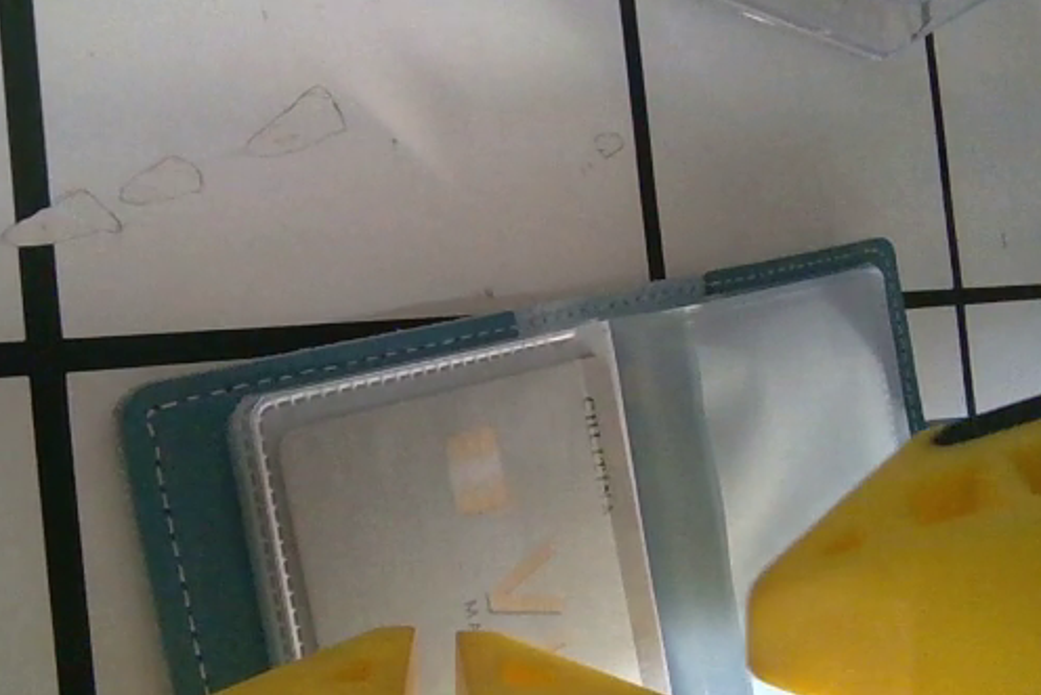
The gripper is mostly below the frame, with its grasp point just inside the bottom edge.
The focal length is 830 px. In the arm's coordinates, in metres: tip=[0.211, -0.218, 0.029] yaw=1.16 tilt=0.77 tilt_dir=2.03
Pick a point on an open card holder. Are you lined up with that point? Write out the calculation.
Open card holder: at (187, 551)
Where the gripper would land, going straight down: (348, 634)
Error right in the picture ≈ -0.022 m
Error up in the picture ≈ 0.013 m
Picture right, in the arm's axes = (cos(yaw), sin(yaw)) = (cos(1.16), sin(1.16)) = (0.399, 0.917)
Picture up, in the arm's axes = (-sin(yaw), cos(yaw)) = (-0.917, 0.399)
Move = error right · picture right + error up · picture up = -0.022 · (0.399, 0.917) + 0.013 · (-0.917, 0.399) = (-0.021, -0.015) m
Target = tip + move = (0.211, -0.218) + (-0.021, -0.015) = (0.190, -0.233) m
Length of the move = √((-0.021)² + (-0.015)²) = 0.026 m
Lined up (within 0.02 m)? 0.026 ≥ 0.02, so no
